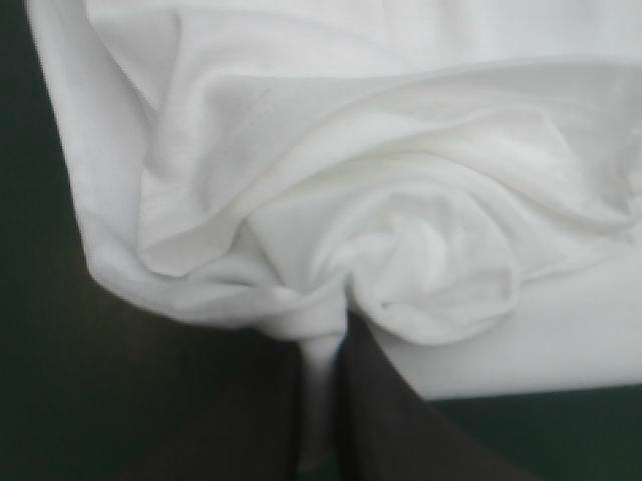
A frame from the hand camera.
1. Depth order question: does pixel (414, 422) come after pixel (49, 261) going away from the camera?
No
2. Need depth of pixel (20, 407) from the camera.
21 centimetres
3. How much distance lies between pixel (36, 284) and pixel (473, 450), point to point?
19 centimetres
4. Pixel (36, 284) — depth?
20 centimetres
5. Estimate how far from the lens pixel (473, 450) is.
6 centimetres
